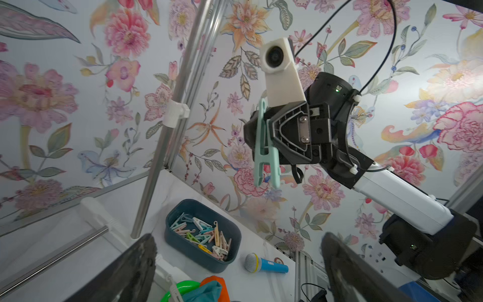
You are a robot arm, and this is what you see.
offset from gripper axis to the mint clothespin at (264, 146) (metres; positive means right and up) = 0.02, 0.02
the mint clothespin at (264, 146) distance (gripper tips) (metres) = 0.08
